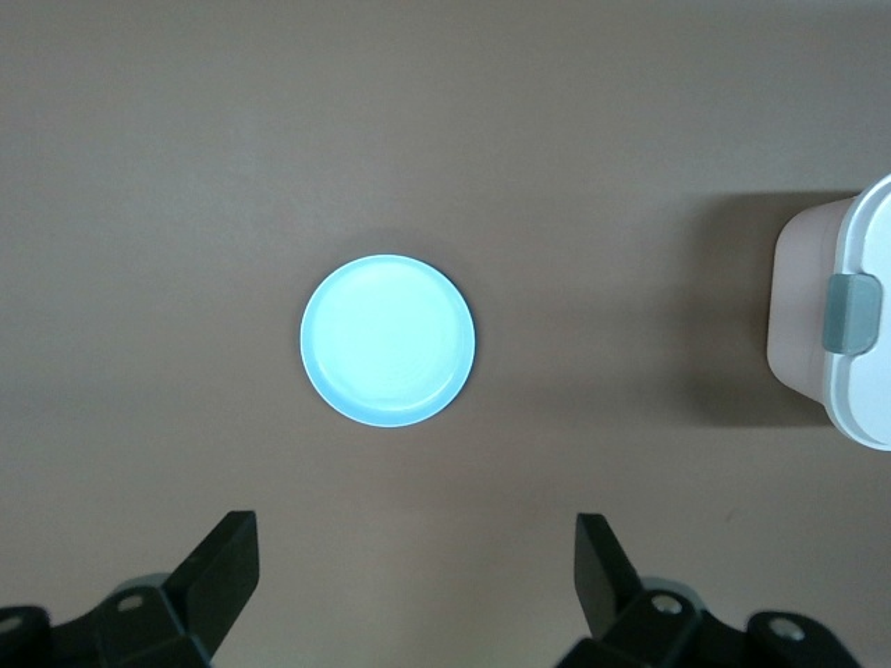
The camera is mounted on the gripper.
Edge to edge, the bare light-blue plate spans 187 millimeters.
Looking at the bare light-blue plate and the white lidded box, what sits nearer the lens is the white lidded box.
